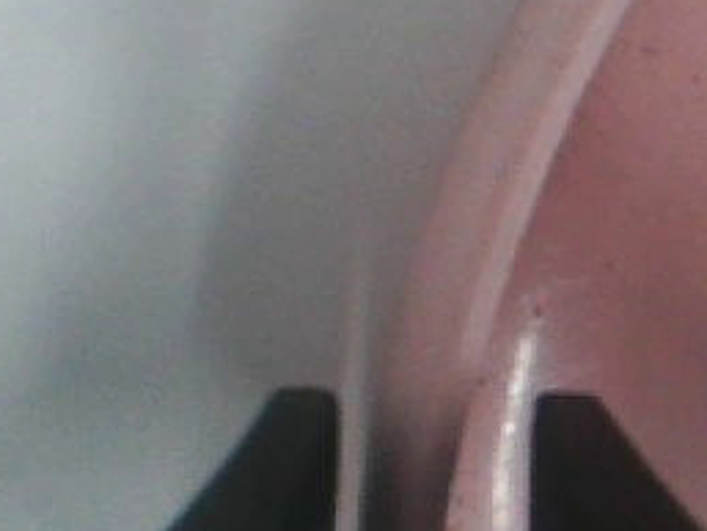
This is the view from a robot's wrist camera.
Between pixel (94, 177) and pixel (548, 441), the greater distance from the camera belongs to pixel (94, 177).
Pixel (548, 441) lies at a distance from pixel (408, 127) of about 1.7 in.
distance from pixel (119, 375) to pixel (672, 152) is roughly 2.3 in
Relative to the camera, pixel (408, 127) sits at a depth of 5.5 in.
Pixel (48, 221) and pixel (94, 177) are 0.2 in apart.
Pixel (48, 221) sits 5.1 in from the camera.
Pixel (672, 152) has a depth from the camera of 5.3 in.
